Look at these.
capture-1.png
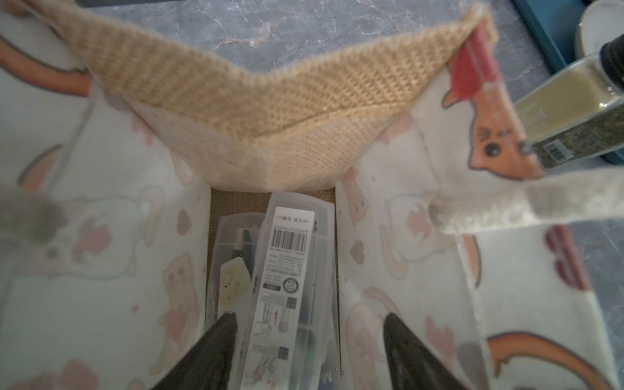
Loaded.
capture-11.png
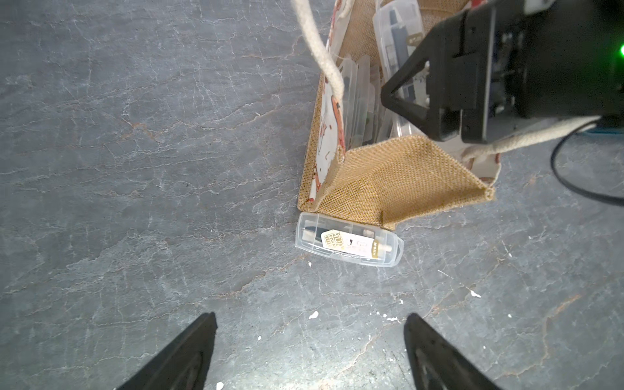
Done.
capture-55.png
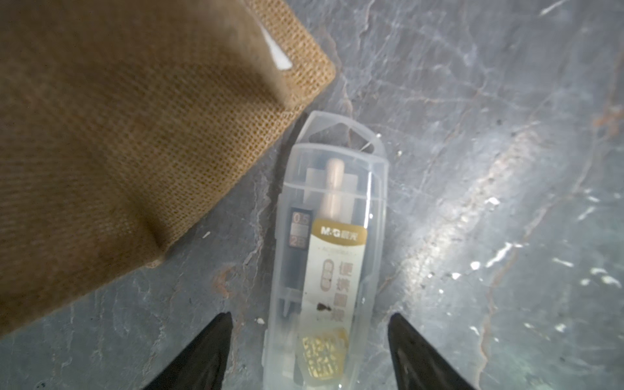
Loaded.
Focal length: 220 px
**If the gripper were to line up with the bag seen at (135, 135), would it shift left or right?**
Left.

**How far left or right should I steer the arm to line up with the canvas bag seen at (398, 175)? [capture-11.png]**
8.7 cm right.

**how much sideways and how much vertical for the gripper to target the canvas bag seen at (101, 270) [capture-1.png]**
7.8 cm left and 2.9 cm up.

